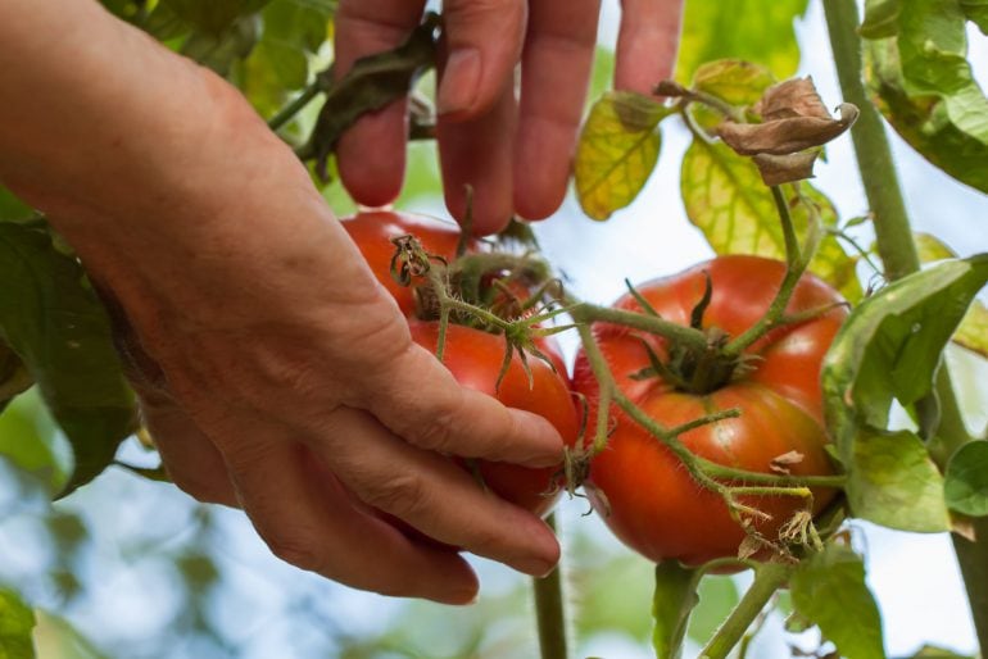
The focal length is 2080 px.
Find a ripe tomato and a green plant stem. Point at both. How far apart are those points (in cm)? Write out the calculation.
Ripe tomato: at (741, 441), depth ≈ 59.0 cm
Green plant stem: at (784, 287), depth ≈ 60.4 cm
Gap in the image plane ≈ 4.6 cm
Depth gap = 60.4 - 59.0 = 1.4 cm
Total distance = √(gap in the image plane² + depth gap²) = √(4.6² + 1.4²) = 4.8 cm
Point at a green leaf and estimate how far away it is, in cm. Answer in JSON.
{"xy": [756, 213], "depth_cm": 69.5}
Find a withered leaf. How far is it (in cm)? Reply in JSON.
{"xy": [785, 132], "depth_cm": 56.2}
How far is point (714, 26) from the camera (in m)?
0.787
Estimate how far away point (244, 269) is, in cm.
49.3
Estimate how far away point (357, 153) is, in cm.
70.4
